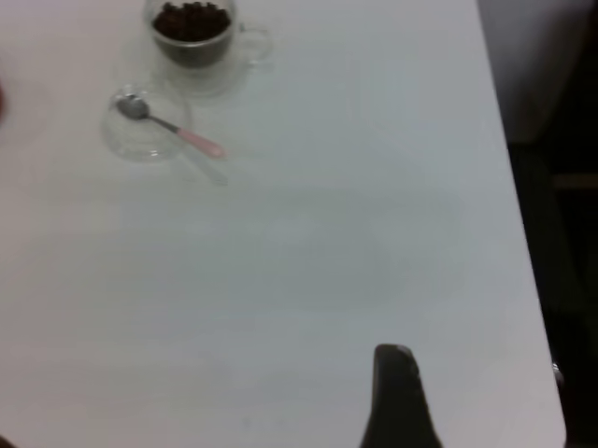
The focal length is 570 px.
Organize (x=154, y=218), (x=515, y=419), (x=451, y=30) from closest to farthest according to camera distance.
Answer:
(x=515, y=419) < (x=154, y=218) < (x=451, y=30)

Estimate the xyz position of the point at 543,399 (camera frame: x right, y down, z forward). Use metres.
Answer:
(0.198, 0.135, 0.456)

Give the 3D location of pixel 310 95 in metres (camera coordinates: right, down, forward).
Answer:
(0.017, -0.137, 0.583)

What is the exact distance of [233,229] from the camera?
1.666ft

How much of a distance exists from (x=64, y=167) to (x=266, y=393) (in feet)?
0.903

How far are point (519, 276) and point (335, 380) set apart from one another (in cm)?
19.0

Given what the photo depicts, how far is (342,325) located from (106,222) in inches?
8.83

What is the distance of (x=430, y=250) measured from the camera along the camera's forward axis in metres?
0.511

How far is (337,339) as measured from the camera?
46.8 cm

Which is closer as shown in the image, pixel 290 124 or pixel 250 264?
pixel 250 264

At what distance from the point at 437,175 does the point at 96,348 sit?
34.1 cm

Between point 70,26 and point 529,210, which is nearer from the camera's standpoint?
point 70,26

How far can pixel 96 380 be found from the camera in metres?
0.441

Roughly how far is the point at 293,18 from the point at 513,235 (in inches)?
12.99

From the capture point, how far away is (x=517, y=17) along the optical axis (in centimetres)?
80.9

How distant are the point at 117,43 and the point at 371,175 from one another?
0.298m

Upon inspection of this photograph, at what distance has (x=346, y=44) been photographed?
61.8 centimetres

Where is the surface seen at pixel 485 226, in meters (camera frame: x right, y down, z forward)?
(0.176, -0.003, 0.525)

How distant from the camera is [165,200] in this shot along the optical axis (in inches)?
20.32

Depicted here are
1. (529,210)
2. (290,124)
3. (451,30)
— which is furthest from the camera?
(529,210)

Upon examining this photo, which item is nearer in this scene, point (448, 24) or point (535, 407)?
point (535, 407)

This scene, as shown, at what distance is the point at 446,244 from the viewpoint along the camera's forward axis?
51.5 cm

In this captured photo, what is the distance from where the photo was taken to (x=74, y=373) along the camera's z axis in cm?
44.2
